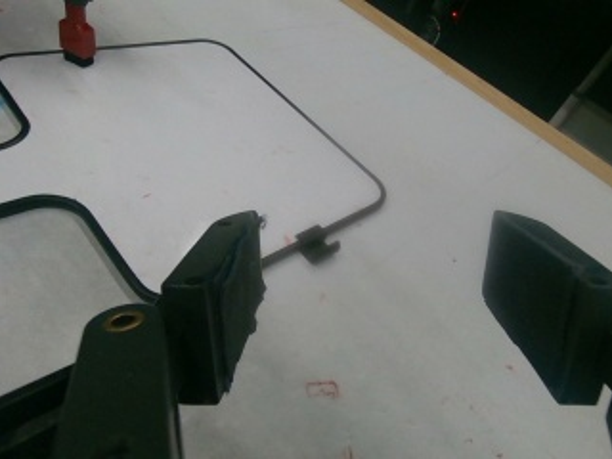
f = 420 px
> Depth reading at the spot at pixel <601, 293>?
Somewhere near 6.8 cm.
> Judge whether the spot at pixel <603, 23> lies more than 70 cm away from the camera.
yes
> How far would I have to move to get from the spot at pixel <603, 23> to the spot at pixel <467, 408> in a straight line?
It's about 162.9 cm.
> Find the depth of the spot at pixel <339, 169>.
Maybe 27.0 cm.
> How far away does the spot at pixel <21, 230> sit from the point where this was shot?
It's about 18.9 cm away.
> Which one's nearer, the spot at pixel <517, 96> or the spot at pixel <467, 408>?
The spot at pixel <467, 408> sits closer.
